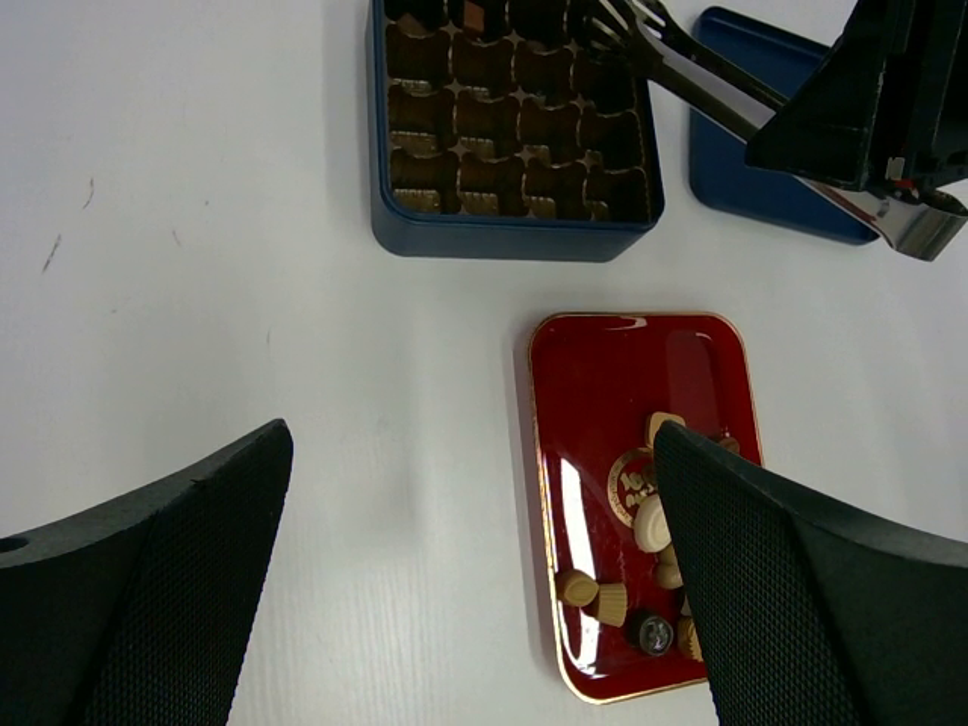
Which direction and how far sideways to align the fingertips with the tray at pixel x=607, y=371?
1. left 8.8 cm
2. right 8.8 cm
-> 2. right 8.8 cm
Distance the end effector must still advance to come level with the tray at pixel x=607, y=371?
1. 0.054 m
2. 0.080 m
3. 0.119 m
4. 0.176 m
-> 4. 0.176 m
